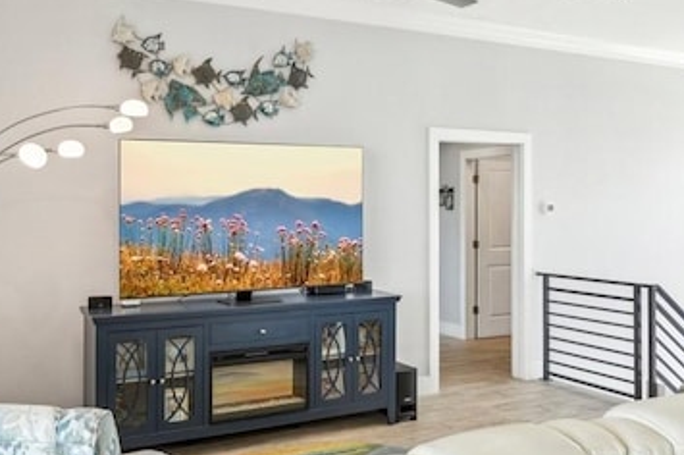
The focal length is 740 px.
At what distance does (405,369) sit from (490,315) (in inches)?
142

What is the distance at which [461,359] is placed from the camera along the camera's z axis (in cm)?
721

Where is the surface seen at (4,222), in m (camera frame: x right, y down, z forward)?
(-1.97, -0.03, 4.22)

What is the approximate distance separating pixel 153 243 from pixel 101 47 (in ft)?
4.13

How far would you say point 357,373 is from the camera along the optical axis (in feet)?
15.9

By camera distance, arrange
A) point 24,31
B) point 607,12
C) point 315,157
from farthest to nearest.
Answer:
point 607,12
point 315,157
point 24,31

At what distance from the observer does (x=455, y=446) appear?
1.43 m

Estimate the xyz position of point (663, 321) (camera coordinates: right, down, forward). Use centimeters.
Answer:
(307, 89, 722)

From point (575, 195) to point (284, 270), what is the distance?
300 cm

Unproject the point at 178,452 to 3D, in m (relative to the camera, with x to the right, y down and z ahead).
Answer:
(-0.98, 1.33, 4.37)

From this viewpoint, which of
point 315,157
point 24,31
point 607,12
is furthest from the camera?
point 607,12

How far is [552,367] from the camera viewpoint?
655cm

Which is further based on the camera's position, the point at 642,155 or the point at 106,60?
the point at 642,155

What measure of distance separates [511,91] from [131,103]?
355 centimetres

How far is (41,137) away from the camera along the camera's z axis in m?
4.31

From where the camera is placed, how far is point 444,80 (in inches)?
232

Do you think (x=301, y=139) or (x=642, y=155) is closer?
(x=301, y=139)

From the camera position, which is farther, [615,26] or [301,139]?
[615,26]

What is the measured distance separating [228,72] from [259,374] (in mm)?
1999

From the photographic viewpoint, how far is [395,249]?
564cm

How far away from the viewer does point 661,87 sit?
714cm

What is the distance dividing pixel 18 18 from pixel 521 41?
3.97 meters

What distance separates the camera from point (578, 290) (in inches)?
262
